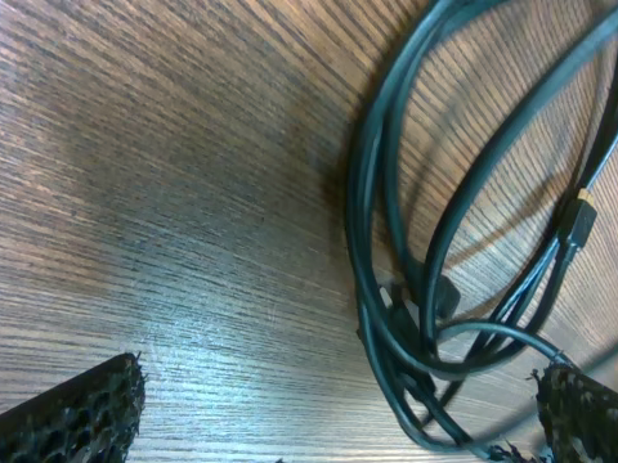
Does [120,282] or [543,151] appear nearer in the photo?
[120,282]

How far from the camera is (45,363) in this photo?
108 millimetres

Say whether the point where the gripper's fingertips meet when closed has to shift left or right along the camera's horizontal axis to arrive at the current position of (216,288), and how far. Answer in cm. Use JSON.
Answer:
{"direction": "left", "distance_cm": 3.4}

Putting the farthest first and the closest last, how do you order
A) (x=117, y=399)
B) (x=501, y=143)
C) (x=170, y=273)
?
(x=501, y=143)
(x=170, y=273)
(x=117, y=399)

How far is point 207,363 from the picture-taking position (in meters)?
0.134

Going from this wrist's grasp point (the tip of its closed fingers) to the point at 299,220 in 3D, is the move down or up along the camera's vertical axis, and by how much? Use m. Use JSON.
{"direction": "up", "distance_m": 0.037}

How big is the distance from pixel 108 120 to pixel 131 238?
0.092 feet

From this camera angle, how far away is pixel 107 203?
0.095m

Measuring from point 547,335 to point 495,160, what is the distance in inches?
7.54

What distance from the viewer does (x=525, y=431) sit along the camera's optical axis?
0.379 m

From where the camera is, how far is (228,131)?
0.100 m

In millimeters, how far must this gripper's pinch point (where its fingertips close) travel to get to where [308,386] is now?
78

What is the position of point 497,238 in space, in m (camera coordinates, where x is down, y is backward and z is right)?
(0.003, -0.179, 0.084)

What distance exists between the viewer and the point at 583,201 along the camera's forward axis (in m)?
0.193

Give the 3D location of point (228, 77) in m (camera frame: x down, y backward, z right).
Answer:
(-0.034, -0.093, -0.017)

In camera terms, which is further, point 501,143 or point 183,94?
point 501,143

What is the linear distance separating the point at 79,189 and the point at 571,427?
0.370ft

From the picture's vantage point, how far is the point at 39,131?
0.083 metres

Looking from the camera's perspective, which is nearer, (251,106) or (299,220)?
(251,106)

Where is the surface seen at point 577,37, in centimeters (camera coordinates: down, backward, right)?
(-6.9, -13.9, 9.5)

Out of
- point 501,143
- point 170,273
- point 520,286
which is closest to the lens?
point 170,273

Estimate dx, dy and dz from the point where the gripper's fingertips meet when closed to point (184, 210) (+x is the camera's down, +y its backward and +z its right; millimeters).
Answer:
(-39, -10, -38)

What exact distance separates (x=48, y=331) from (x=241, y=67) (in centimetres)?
7.7

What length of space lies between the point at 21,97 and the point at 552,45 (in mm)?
151

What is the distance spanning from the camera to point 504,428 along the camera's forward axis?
13.28 inches

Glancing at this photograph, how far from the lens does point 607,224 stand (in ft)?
0.762

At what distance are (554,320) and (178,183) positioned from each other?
0.269 m
